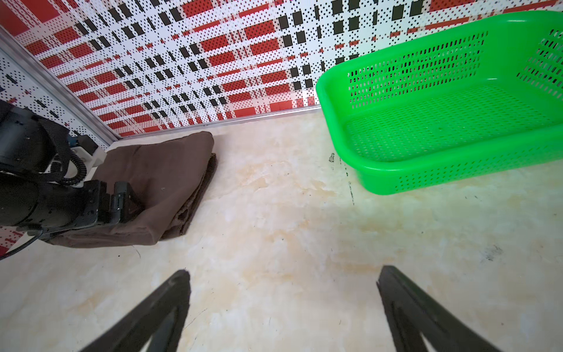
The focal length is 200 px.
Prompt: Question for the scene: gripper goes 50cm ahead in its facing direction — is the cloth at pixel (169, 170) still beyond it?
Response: no

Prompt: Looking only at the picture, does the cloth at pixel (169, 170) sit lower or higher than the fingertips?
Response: higher

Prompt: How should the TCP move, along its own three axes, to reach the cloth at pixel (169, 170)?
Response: left 25.4cm, down 10.1cm, forward 32.7cm

